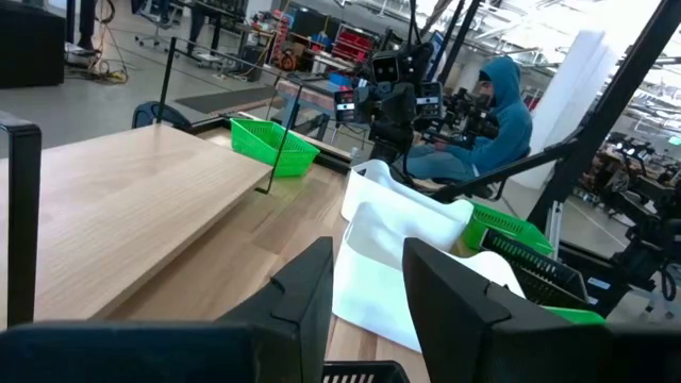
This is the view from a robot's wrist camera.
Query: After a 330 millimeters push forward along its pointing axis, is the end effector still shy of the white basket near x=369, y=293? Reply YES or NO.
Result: NO.
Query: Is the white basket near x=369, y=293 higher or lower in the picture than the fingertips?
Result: Lower.
